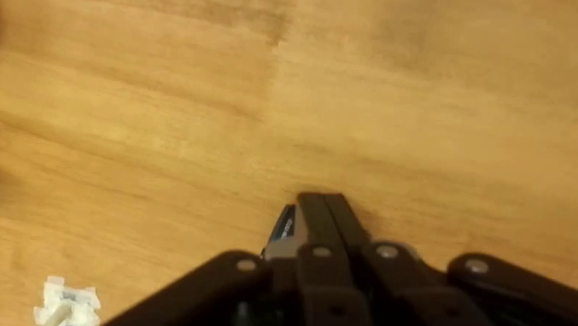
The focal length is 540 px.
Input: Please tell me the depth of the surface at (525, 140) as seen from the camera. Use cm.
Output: 31.7 centimeters
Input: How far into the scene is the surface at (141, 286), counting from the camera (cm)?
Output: 34.7 centimeters
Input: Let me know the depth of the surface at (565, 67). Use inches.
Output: 12.2 inches
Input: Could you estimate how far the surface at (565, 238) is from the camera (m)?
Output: 0.323 meters
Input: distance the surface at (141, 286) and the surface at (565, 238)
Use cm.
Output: 25.6 centimeters
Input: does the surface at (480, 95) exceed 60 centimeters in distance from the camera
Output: no
